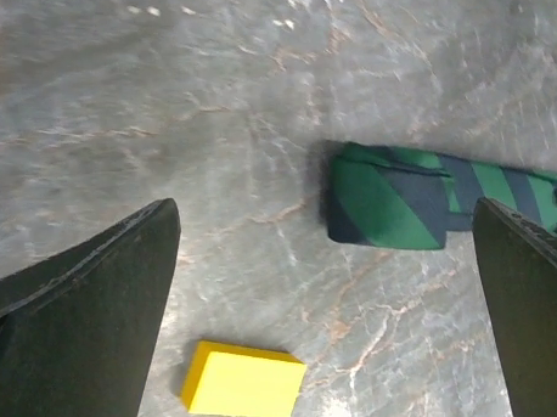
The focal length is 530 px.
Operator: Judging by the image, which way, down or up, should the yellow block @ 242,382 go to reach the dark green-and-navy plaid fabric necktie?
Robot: up
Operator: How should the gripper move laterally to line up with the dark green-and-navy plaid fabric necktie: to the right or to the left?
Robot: right
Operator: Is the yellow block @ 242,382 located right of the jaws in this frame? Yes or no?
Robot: no
